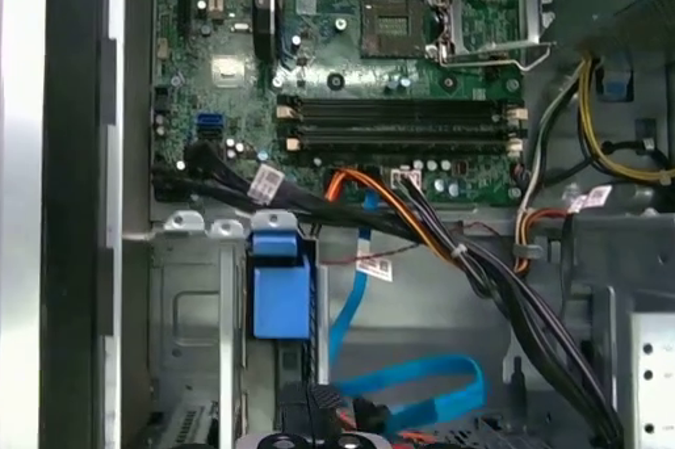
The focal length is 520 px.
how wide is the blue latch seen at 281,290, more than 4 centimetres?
No

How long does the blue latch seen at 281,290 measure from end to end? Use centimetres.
4.0 centimetres

